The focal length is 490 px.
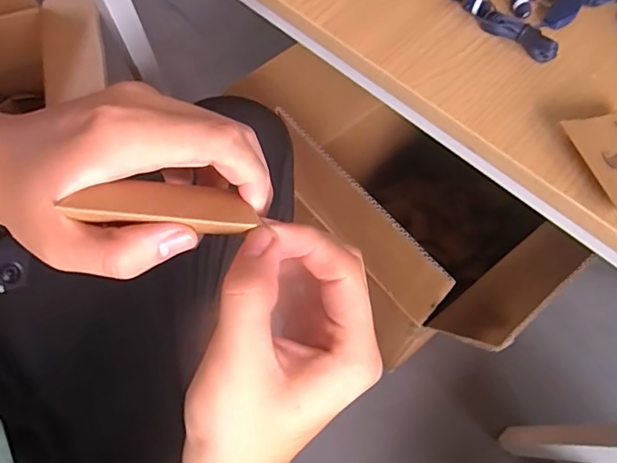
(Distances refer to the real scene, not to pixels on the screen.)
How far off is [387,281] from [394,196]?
1.093 feet

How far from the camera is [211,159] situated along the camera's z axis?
19.3 cm

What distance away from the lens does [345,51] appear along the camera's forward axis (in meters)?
0.37

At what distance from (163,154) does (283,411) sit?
0.11 m

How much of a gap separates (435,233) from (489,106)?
23.01 inches

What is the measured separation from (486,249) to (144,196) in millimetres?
841

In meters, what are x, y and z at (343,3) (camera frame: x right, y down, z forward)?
(0.027, -0.173, 0.380)

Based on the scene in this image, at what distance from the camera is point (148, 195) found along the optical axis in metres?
0.20

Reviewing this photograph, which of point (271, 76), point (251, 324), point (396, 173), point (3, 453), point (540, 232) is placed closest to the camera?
point (251, 324)

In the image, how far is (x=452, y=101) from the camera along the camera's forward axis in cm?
34.1

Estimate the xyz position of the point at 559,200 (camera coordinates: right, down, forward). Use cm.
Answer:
(16.3, -2.0, 31.0)

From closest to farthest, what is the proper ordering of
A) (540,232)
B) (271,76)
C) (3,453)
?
(3,453) < (540,232) < (271,76)

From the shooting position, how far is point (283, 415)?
0.622 feet

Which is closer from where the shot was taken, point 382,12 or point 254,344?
point 254,344

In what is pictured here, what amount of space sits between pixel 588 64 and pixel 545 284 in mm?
250

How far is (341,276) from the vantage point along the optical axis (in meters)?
0.20

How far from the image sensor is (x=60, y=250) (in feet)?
0.63

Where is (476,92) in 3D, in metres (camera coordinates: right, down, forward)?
(0.119, -0.098, 0.344)

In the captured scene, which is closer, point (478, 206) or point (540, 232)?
point (540, 232)

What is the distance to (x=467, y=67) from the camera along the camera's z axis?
1.160 feet

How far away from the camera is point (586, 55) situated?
354 mm

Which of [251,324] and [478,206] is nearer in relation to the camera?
[251,324]

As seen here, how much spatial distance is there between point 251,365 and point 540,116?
267mm
